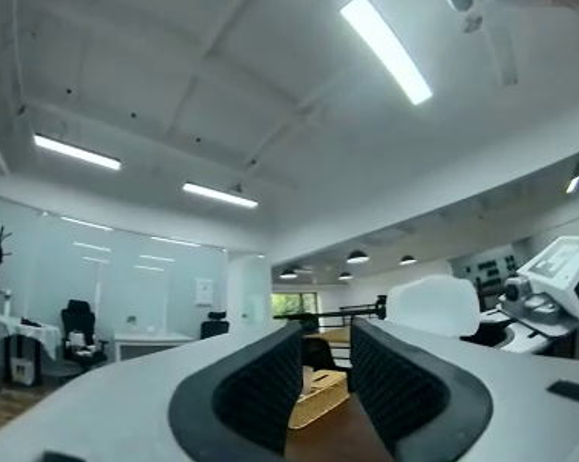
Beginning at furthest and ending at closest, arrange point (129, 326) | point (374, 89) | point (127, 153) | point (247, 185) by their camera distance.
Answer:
point (247, 185) → point (127, 153) → point (129, 326) → point (374, 89)

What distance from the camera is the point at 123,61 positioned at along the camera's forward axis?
214.2 centimetres

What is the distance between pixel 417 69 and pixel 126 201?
4.55m

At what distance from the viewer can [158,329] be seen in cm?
342.4

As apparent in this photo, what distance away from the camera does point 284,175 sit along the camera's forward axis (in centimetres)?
473.1

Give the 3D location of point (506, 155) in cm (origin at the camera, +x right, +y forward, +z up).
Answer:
(273.5, 209.5, 91.7)

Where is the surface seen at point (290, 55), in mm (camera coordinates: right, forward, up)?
(-41, 2295, 2061)

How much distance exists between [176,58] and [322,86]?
1.81 m

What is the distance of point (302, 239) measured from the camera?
184.02 inches

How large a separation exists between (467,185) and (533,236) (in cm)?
220.8

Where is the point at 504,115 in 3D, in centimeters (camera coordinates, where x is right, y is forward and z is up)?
(281.9, 205.4, 148.9)

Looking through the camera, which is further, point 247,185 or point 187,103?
point 247,185

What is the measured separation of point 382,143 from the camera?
3483 mm

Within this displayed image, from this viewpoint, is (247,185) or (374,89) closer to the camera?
(374,89)

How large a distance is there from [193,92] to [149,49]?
86.0 centimetres

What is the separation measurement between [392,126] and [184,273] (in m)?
4.39

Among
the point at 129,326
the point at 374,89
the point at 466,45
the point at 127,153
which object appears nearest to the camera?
the point at 466,45

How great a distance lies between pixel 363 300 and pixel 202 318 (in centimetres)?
351.4

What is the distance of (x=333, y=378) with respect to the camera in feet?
2.63

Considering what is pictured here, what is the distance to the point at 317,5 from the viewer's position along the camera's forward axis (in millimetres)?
1695

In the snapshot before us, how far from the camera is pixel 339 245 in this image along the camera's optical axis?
13.346ft

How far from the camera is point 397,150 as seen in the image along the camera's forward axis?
10.752 ft

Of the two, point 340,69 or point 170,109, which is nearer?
point 340,69
